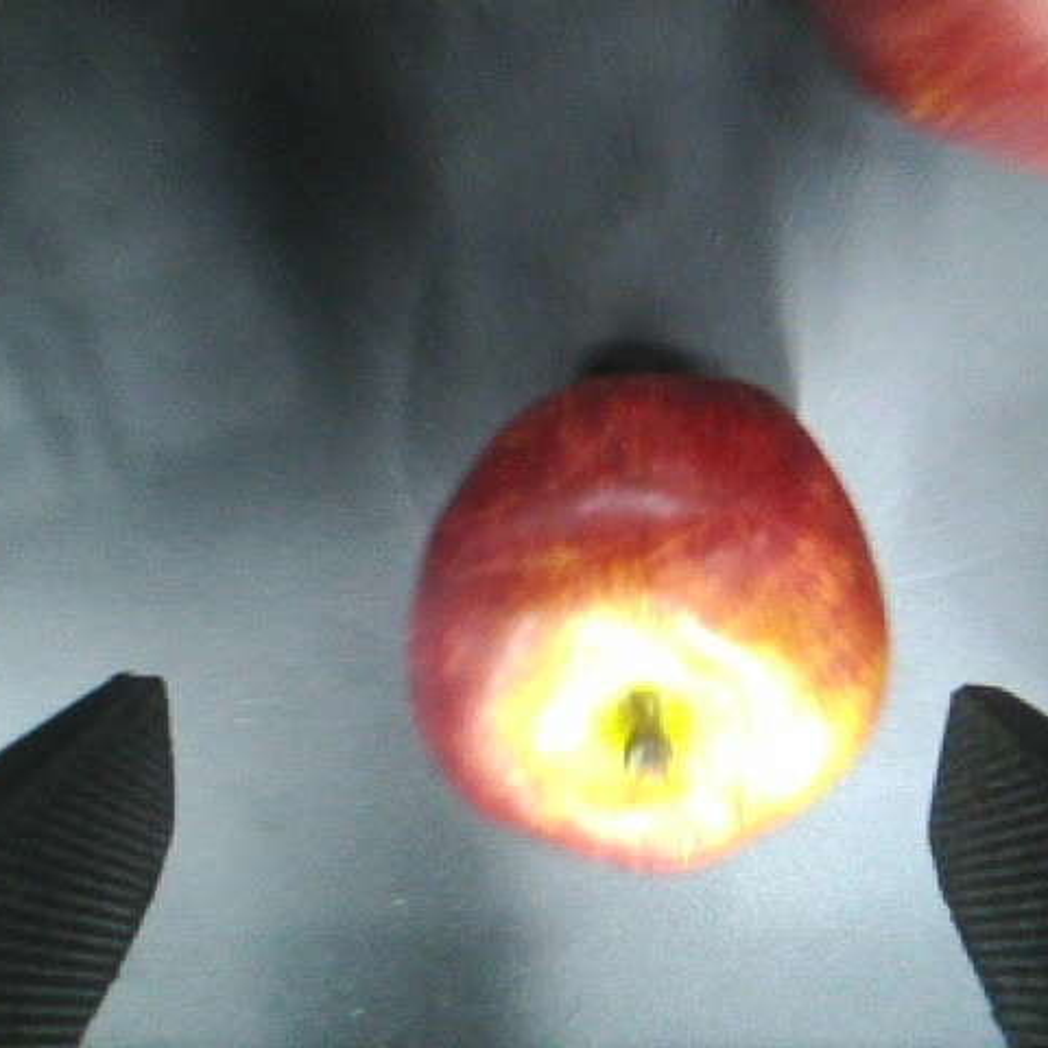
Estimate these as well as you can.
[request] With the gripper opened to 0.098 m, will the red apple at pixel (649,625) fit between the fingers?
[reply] yes
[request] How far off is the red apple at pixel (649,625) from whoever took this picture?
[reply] around 0.145 m
